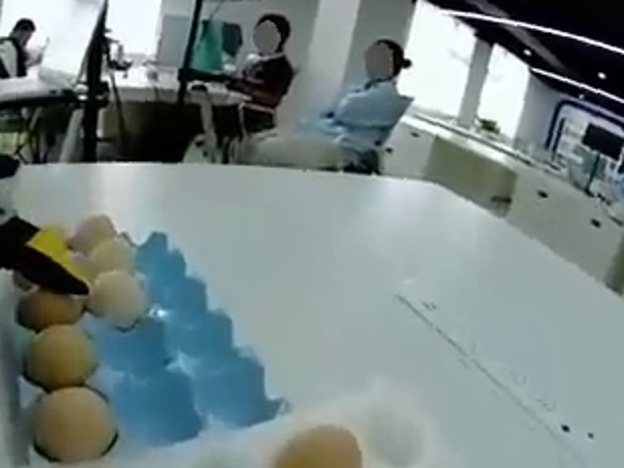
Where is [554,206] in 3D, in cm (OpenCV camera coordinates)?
(151.6, -20.2, 234.4)

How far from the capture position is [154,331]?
0.25 m

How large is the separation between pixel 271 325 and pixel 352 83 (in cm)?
413.5

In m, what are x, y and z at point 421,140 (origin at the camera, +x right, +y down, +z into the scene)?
(0.848, -0.727, 3.158)

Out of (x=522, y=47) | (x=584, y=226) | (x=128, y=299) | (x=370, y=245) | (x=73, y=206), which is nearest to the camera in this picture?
(x=128, y=299)

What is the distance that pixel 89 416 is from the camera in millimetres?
162

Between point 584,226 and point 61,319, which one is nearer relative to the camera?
point 61,319

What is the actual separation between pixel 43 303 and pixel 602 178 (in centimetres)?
615.5

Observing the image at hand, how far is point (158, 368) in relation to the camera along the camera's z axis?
229mm

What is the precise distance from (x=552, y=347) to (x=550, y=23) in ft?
18.67

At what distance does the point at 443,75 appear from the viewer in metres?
5.82

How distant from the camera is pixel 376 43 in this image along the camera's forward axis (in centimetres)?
225.5

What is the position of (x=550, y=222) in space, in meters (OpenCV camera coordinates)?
(1.495, -0.103, 2.364)

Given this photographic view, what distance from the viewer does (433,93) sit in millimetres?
5850

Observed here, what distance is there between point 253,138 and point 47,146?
45.48 inches

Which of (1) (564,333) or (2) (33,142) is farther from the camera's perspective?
(2) (33,142)

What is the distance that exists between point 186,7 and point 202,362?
4729 mm

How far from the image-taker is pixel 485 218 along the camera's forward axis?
0.97 metres

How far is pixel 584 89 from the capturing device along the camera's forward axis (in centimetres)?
595.6

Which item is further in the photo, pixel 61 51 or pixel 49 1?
pixel 49 1

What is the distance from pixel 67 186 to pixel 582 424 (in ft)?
2.27

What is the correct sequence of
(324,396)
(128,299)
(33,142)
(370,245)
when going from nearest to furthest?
(128,299) < (324,396) < (370,245) < (33,142)

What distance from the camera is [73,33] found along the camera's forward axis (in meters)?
0.69
